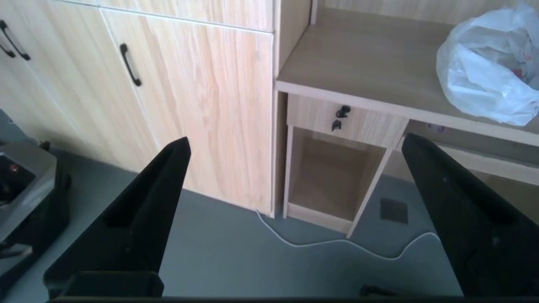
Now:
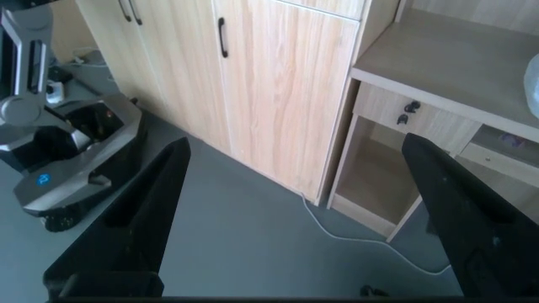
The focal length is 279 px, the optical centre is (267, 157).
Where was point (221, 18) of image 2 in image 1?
[123, 45]
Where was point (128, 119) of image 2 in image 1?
[40, 170]
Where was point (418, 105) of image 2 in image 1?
[348, 109]
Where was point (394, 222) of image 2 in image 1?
[350, 219]
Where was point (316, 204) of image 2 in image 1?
[272, 217]
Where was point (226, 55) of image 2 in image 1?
[139, 83]
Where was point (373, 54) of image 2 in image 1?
[294, 62]
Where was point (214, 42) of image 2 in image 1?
[122, 70]
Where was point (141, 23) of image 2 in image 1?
[28, 58]
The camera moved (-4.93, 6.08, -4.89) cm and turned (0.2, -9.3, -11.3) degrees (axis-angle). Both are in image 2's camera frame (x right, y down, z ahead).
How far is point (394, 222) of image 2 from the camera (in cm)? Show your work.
Same point in image 1: (350, 219)
Lens distortion: small
Corrected for the turn = (350, 219) rotated by (-0.2, 9.3, 11.3) degrees = (387, 244)
Parallax in y = 244 - 222 = 22 px
Pixels from centre = 244 - 157 = 87 px
Depth = (focal length * move down - pixels from centre * move ahead) / parallax = (279 * 6.08 - 87 * (-4.89)) / 22 = (1696.32 - (-425.43)) / 22 = 2121.75 / 22 = 96.4 cm
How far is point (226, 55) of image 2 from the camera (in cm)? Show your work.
Same point in image 1: (139, 83)
Lens distortion: small
Corrected for the turn = (139, 83) rotated by (-0.2, 9.3, 11.3) degrees = (206, 70)
Parallax in x = 206 - 226 = -20 px
Pixels from centre = 206 - 267 = -61 px
Depth = (focal length * move right - pixels from centre * move ahead) / parallax = (279 * (-4.93) - (-61) * (-4.89)) / (-20) = (-1375.47 - 298.29) / (-20) = -1673.76 / (-20) = 83.7 cm
